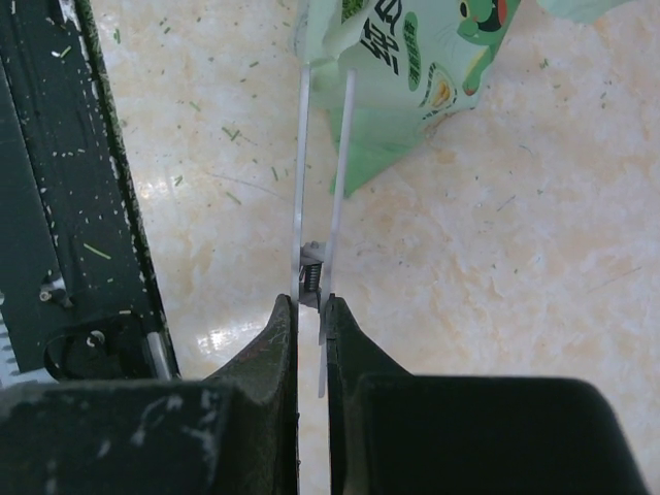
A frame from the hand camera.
[INFO] point (557, 302) or point (72, 329) farther away: point (557, 302)
[INFO] depth of point (631, 268) (cm): 41.4
[INFO] estimated depth of point (234, 254) (cm): 35.5
[INFO] point (325, 193) distance from lens (cm): 36.3
